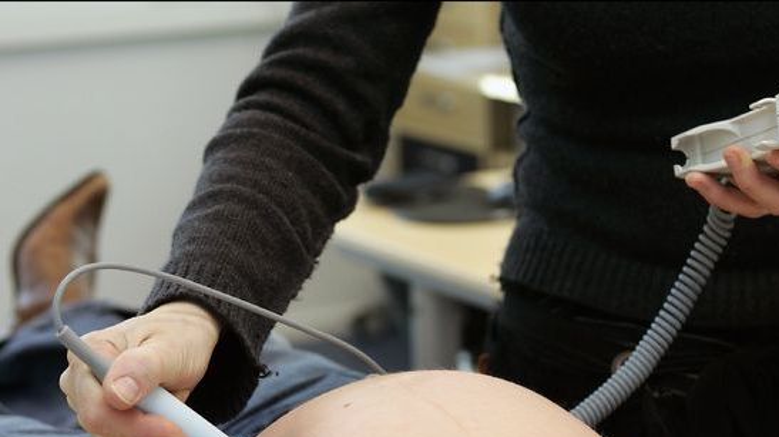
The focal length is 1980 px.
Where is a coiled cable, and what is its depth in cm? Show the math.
Pixel: (662, 322)
Opposite edges: (594, 424), (725, 180)
Apparent size = sqrt((725 - 594)^2 + (424 - 180)^2) = 277 px
Real size ≈ 22.6 cm
Distance = focal length * real size / apparent size = 1980 * 22.6 / 277 = 161.5 cm
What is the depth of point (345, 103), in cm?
171.2
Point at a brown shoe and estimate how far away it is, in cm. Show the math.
Pixel: (59, 248)
Opposite edges: (14, 328), (98, 171)
Apparent size = sqrt((98 - 14)^2 + (328 - 171)^2) = 178 px
Real size ≈ 21.6 cm
Distance = focal length * real size / apparent size = 1980 * 21.6 / 178 = 240.3 cm
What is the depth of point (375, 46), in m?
1.75
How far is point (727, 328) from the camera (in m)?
1.70
